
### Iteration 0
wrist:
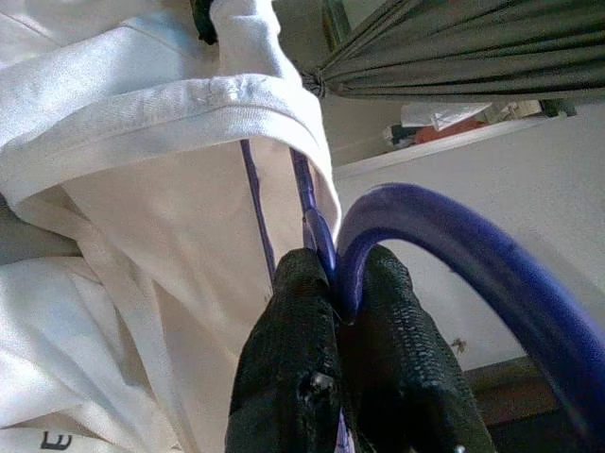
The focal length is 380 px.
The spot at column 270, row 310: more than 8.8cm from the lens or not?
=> No
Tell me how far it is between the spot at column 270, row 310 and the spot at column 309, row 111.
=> About 6cm
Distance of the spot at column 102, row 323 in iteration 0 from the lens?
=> About 21cm
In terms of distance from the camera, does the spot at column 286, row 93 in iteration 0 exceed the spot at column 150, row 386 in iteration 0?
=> No

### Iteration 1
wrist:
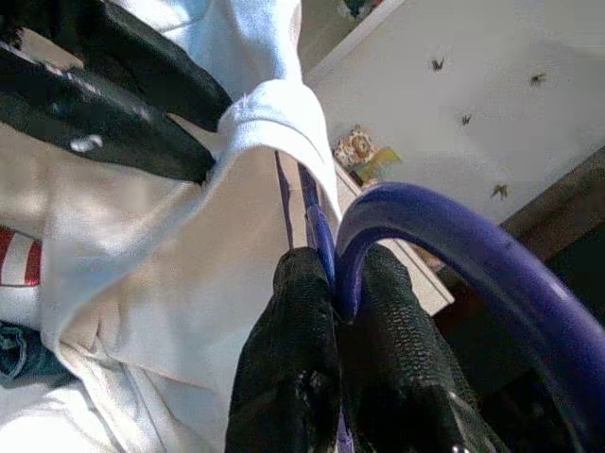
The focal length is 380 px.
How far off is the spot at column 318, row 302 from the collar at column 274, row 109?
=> About 6cm
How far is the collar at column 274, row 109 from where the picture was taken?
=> About 11cm
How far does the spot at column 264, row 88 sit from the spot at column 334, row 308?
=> About 7cm

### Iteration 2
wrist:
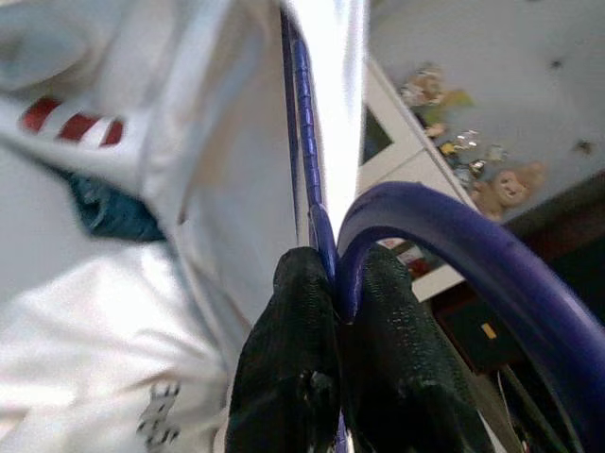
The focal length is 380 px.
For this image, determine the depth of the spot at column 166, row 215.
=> About 26cm

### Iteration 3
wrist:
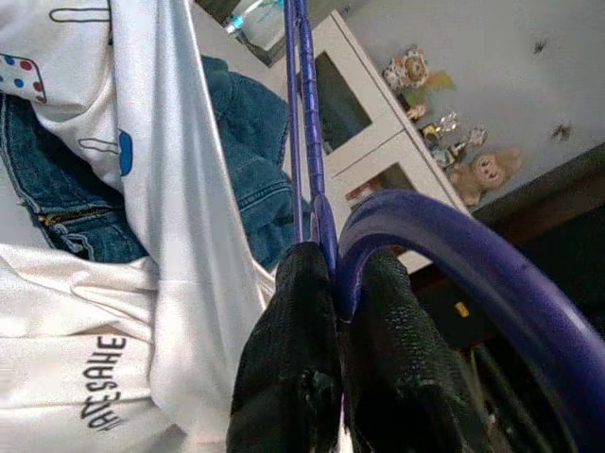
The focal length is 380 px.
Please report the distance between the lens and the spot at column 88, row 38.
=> About 23cm
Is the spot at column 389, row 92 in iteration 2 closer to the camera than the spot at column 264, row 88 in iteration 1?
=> No
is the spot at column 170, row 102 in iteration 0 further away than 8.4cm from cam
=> Yes
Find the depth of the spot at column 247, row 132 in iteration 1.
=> About 10cm
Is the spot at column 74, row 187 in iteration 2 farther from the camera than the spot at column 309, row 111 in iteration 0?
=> Yes
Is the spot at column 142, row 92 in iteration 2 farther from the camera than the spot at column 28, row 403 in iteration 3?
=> Yes
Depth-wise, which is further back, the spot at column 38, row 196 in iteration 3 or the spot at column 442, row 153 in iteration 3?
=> The spot at column 442, row 153 in iteration 3
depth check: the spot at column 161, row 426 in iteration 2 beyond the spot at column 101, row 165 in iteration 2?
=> No
